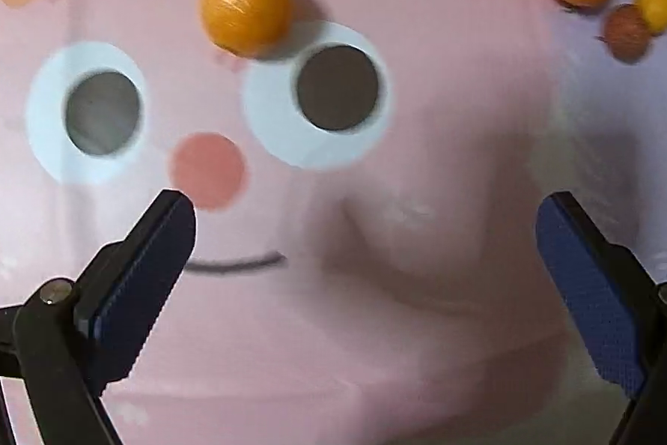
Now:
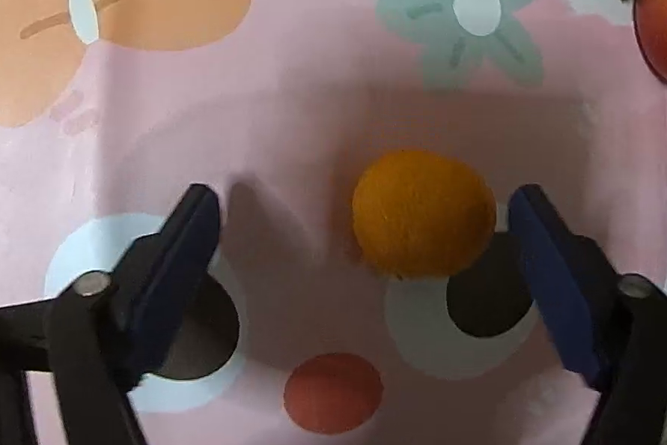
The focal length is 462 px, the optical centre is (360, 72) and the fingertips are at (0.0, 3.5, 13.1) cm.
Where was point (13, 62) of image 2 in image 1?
out of view
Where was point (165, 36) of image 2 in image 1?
out of view
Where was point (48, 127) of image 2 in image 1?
[40, 2]
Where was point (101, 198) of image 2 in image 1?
[68, 35]
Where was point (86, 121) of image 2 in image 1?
out of view
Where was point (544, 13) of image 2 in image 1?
out of view
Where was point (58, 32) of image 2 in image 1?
out of view
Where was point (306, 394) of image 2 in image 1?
[187, 170]
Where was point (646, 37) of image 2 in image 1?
out of view
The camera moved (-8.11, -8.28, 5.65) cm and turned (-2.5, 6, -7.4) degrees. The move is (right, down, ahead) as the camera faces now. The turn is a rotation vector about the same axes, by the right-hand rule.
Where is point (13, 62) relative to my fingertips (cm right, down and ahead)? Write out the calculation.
Same point in image 1: out of view, so can't triangulate
Estimated depth ≈ 11.6 cm
Right of the camera ≈ -11.0 cm
Down from the camera ≈ -0.3 cm
From the fingertips = (right, down, depth) - fingertips = (-11.0, -0.3, 11.6) - (0.0, 3.5, 13.1) = (-11.0, -3.8, -1.5) cm
Would the fingertips close on that exact spot? no
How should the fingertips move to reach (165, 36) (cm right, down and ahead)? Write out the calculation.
Same point in image 1: out of view, so can't triangulate
Estimated depth ≈ 13.3 cm
Right of the camera ≈ -6.0 cm
Down from the camera ≈ -1.1 cm
From the fingertips = (right, down, depth) - fingertips = (-6.0, -1.1, 13.3) - (0.0, 3.5, 13.1) = (-6.0, -4.6, 0.2) cm
Would the fingertips close on that exact spot? no
